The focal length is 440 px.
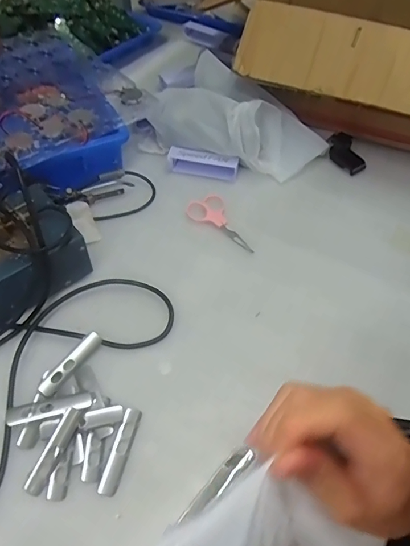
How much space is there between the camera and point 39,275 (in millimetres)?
471

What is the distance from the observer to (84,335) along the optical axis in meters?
0.473

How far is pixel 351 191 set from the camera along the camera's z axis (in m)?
0.626

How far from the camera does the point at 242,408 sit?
0.441 metres

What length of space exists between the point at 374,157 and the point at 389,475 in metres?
0.555

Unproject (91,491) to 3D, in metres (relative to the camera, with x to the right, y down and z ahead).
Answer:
(-0.100, 0.193, 0.388)

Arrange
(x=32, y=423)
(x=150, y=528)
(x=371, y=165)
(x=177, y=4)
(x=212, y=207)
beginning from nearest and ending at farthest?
(x=150, y=528)
(x=32, y=423)
(x=212, y=207)
(x=371, y=165)
(x=177, y=4)

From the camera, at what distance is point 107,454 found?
40.6cm

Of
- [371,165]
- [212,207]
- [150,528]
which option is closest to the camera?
[150,528]

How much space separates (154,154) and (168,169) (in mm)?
40

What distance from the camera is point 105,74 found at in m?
0.651

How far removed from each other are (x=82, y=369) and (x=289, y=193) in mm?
362

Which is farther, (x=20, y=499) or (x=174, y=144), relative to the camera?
(x=174, y=144)

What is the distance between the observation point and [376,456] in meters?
0.218

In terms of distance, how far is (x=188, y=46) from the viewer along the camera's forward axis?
2.835 feet

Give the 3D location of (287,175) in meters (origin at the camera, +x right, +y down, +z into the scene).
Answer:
(0.119, -0.141, 0.632)

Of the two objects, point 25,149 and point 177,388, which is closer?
point 177,388

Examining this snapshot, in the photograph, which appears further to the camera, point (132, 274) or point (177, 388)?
point (132, 274)

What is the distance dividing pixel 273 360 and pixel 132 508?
0.196 metres

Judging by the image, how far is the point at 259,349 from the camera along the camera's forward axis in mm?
478

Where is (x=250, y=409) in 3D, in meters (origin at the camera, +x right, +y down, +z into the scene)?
(0.046, 0.136, 0.439)

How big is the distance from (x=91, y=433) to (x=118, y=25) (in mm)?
761

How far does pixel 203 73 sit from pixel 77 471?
1.892 feet
